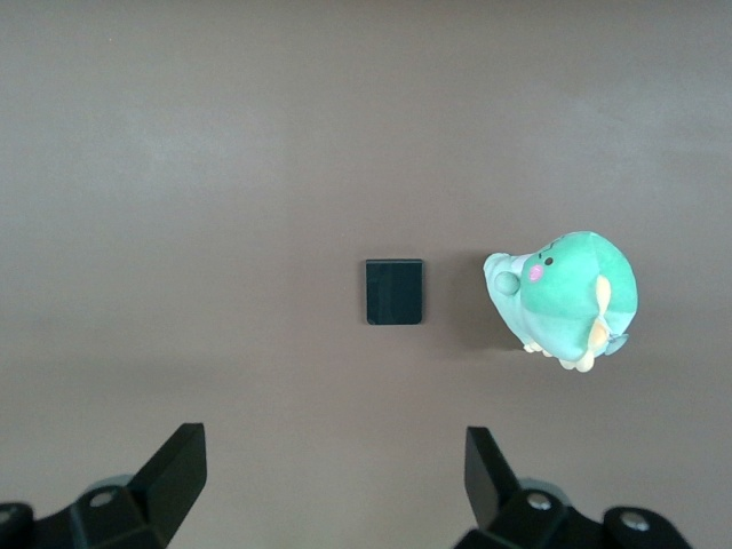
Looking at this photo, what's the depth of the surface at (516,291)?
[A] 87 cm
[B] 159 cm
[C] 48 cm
[C]
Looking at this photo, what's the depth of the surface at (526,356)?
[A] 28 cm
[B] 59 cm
[B]
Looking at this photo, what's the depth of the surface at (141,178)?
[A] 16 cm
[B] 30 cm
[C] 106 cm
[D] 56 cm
[D]
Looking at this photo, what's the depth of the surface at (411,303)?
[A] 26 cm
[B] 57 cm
[B]
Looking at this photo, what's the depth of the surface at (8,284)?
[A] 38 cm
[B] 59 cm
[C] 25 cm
[B]
